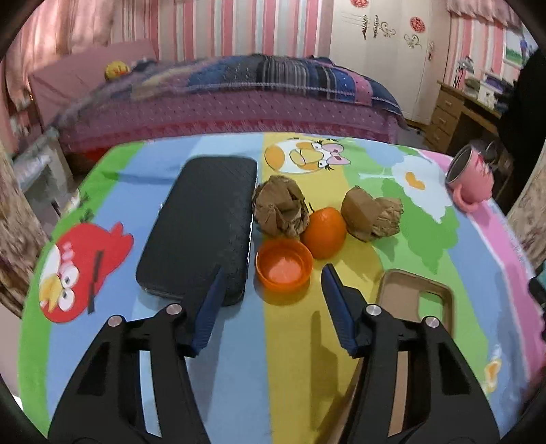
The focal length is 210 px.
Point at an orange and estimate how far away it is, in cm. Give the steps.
Position in the image: (323, 238)
Endpoints: (306, 246), (343, 218)
Size in pixels = sqrt((343 - 306)**2 + (246 - 218)**2) = 46 px
Physical size ~ 3.5 cm
Depth = focal length * physical size / size in pixels = 210 * 3.5 / 46 = 16.0 cm
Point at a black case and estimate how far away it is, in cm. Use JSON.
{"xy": [201, 229], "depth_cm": 15.3}
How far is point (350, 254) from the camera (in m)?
0.16
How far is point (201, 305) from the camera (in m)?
0.08
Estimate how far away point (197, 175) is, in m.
0.20
